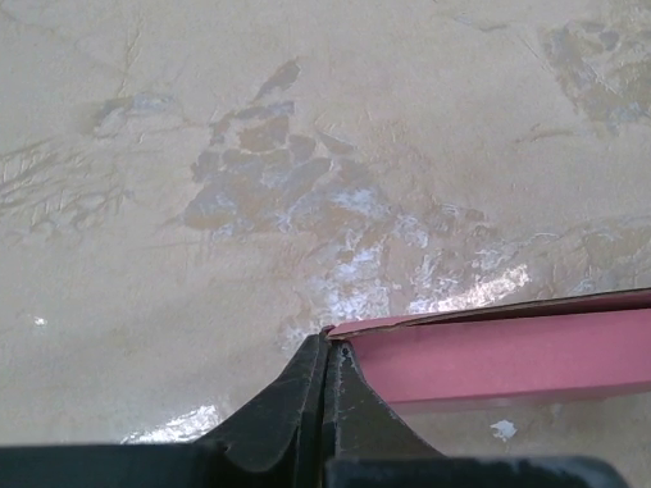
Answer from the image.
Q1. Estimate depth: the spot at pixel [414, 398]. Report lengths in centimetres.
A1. 14.9 cm.

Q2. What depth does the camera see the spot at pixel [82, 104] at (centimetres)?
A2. 29.3 cm.

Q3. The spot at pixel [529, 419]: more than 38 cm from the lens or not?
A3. No.

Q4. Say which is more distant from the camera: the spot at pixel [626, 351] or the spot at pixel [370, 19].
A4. The spot at pixel [370, 19].

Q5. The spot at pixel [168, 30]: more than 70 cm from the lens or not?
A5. No.

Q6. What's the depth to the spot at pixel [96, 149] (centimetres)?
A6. 28.1 cm.

